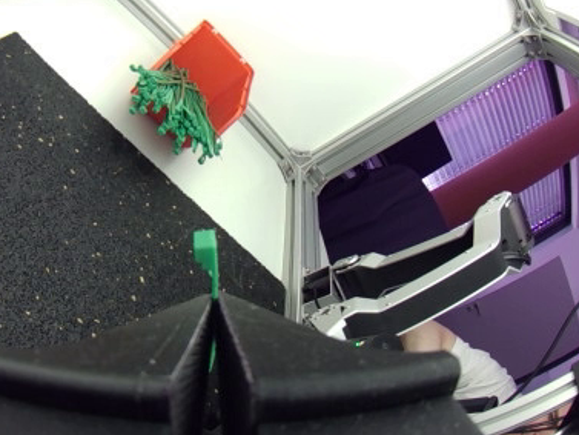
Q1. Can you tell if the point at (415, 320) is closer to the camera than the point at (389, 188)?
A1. yes

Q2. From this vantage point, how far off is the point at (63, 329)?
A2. about 24.3 cm

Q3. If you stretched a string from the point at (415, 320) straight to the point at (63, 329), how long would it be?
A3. about 33.1 cm

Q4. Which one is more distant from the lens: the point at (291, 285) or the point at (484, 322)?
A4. the point at (484, 322)

